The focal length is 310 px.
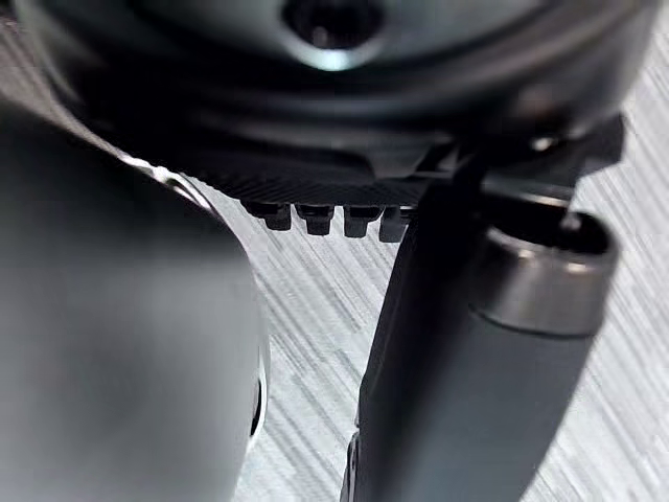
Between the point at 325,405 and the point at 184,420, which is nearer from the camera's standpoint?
the point at 184,420

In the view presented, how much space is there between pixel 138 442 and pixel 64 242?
0.191 feet

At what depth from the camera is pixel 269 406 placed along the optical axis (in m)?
0.527

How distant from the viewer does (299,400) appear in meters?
0.543

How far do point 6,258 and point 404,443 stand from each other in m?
0.087

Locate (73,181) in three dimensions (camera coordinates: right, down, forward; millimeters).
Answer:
(-73, -23, 83)

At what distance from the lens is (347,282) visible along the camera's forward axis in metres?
0.597

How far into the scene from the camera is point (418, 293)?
0.051 m

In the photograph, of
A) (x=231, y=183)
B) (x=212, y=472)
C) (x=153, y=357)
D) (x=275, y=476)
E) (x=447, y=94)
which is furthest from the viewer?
(x=275, y=476)

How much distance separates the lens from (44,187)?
7.5 centimetres

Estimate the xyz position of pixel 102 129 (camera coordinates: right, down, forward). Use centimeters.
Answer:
(-4.5, -2.6, 5.7)

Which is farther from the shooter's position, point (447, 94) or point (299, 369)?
point (299, 369)

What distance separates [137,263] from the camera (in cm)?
9.5

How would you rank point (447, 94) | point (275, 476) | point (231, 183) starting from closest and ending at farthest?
point (447, 94) < point (231, 183) < point (275, 476)

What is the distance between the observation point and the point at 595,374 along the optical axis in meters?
0.776

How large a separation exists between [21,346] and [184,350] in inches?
1.92

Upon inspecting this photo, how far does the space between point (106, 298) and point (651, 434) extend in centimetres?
123.6

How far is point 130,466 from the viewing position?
86 mm

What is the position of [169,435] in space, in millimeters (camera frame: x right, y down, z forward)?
(-57, 54, 100)

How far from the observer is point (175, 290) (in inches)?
4.25

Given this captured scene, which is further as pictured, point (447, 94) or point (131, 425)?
point (131, 425)

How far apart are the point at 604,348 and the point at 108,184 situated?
1044mm

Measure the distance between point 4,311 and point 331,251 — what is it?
538 millimetres
